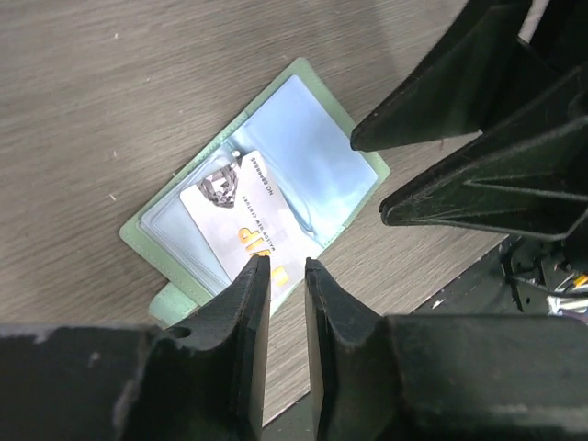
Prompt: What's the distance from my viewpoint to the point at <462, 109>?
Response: 18.9 centimeters.

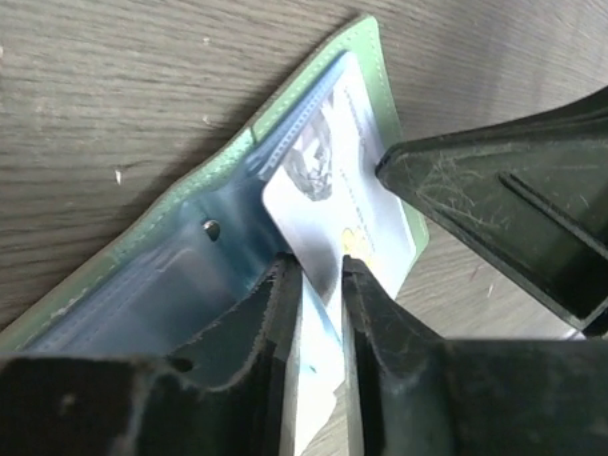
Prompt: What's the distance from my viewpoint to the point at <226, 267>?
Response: 13.4 centimeters.

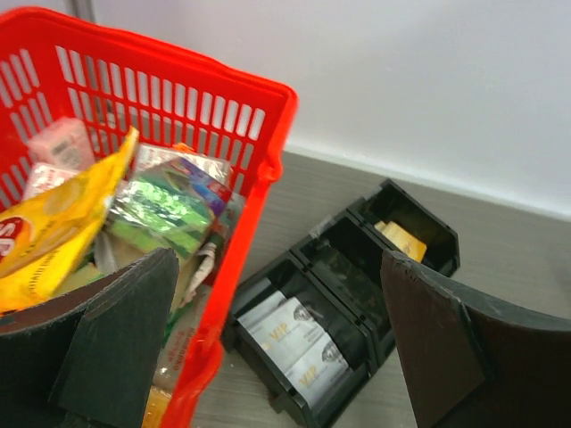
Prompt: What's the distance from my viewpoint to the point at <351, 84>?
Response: 61.5 centimeters.

